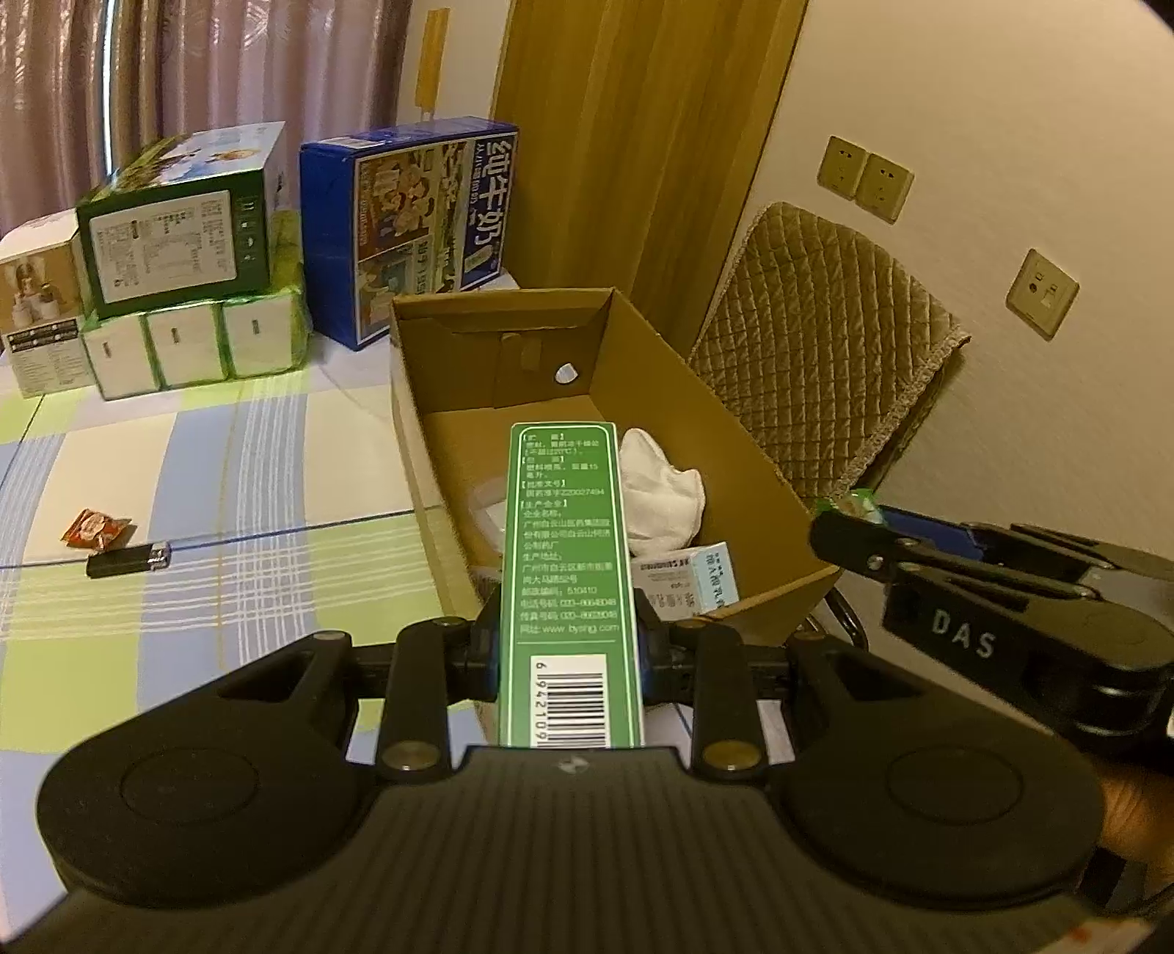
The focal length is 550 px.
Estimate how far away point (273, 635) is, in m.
0.330
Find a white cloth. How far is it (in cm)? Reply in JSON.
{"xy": [661, 492], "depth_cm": 42.0}
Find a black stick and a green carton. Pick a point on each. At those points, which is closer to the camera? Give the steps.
Black stick: pixel (129, 560), depth ≈ 32.7 cm
Green carton: pixel (569, 558), depth ≈ 12.5 cm
Depths: 12.5 < 32.7
Closer to the camera: green carton
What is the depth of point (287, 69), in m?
0.975
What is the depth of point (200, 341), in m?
0.456
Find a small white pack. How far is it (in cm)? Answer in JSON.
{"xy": [687, 580], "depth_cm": 29.2}
